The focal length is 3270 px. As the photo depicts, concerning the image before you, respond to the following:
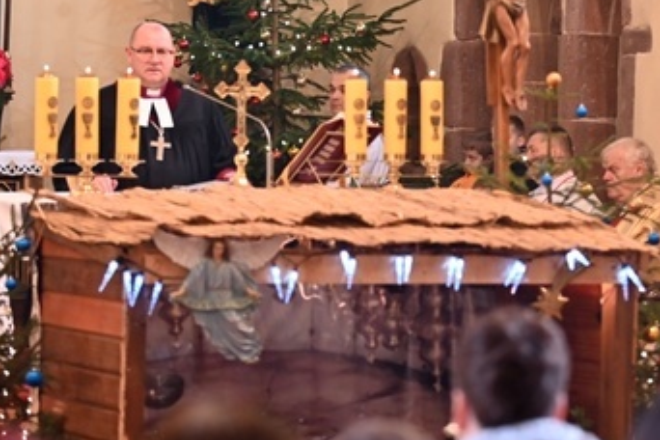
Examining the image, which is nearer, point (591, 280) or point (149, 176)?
point (591, 280)

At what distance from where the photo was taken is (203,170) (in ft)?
44.4

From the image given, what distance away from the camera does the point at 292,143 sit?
19.1 m

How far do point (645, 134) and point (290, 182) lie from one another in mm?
7064

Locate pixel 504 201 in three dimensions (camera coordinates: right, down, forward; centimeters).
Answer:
(58, -6, 1078)

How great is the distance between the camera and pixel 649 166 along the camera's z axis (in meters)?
14.6

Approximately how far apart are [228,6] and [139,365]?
33.7 ft

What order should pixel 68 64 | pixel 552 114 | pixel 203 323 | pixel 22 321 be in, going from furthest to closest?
1. pixel 68 64
2. pixel 552 114
3. pixel 22 321
4. pixel 203 323

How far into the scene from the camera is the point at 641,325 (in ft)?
36.4

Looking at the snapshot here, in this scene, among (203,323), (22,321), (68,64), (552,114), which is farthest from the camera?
(68,64)

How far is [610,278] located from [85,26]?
12.0 metres

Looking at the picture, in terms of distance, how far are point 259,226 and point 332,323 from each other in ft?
5.24

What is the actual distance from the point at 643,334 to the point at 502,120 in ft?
3.65

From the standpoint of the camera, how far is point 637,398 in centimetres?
1087

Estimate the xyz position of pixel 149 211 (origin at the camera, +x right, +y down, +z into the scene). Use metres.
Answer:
(-0.55, -0.03, 9.95)

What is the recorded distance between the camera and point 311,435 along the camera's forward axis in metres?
11.1

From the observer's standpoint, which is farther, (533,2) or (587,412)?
(533,2)

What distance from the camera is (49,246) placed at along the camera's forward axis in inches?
425

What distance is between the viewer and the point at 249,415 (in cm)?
403

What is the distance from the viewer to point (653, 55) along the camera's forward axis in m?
18.8

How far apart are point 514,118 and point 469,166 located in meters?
2.56

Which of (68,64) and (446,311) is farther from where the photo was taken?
(68,64)

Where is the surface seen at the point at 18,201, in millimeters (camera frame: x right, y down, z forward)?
(-1193, -71, 12595)
